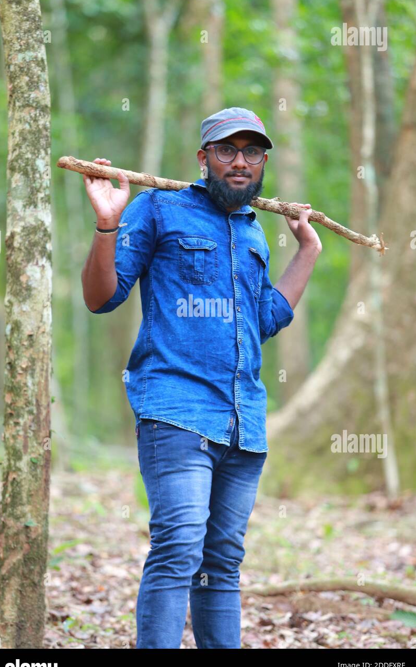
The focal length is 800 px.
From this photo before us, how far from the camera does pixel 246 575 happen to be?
18.7ft

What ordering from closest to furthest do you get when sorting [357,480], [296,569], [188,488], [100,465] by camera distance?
[188,488], [296,569], [357,480], [100,465]

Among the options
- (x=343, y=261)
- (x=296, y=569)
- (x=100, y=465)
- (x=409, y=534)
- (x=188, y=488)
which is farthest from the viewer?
(x=343, y=261)

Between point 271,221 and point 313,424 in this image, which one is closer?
point 313,424

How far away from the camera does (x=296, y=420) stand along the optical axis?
30.6 ft

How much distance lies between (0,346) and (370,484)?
11.5 meters

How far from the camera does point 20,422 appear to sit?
12.1ft

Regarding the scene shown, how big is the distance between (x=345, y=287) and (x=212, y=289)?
18.7 metres

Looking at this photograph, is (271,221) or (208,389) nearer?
(208,389)

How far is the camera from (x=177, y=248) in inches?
133

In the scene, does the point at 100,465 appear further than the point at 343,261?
No

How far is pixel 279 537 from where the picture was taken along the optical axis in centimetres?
680

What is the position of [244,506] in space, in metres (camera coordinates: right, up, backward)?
(0.16, -0.74, -3.43)

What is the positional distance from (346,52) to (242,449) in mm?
8573

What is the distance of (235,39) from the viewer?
55.6ft

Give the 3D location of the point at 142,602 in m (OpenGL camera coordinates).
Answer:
(-0.25, -1.03, -3.07)

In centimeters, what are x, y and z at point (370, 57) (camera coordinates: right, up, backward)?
(200, 340, -990)

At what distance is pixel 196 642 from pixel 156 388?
43.9 inches

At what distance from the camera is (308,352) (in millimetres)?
15570

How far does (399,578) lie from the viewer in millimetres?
5682

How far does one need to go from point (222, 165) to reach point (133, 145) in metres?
15.4
